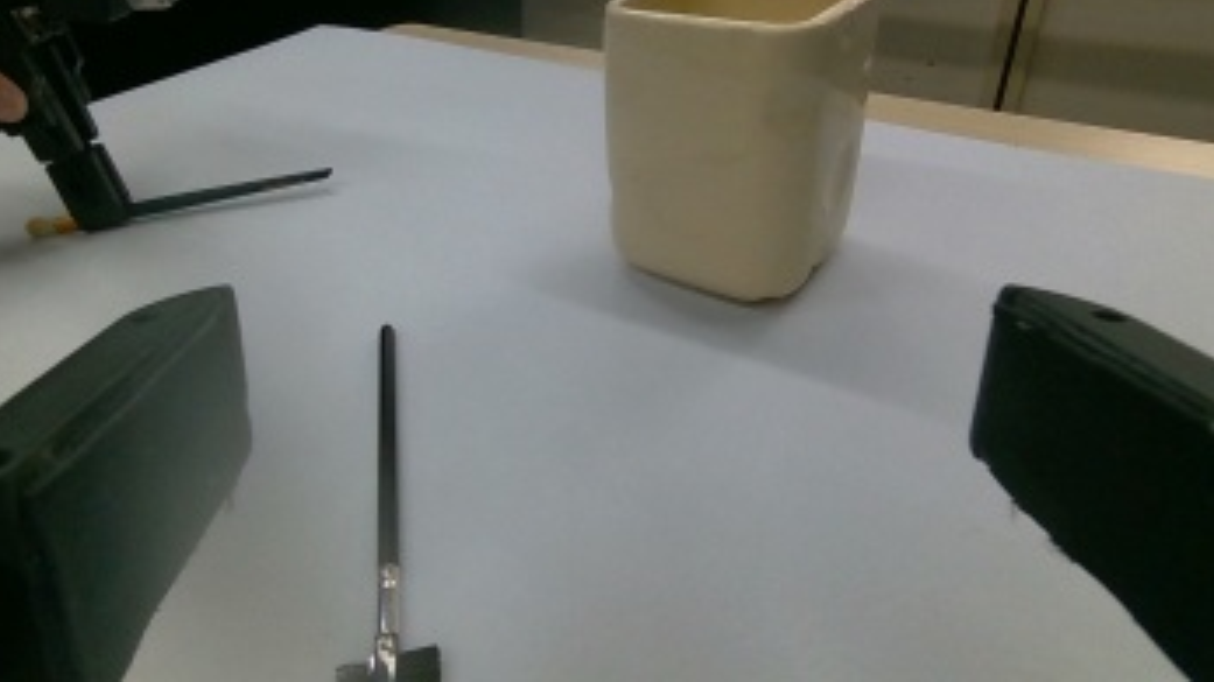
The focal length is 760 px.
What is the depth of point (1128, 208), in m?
0.335
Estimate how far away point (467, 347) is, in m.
0.286
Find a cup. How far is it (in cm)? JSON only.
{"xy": [736, 40], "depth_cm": 23.9}
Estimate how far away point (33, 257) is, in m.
0.376
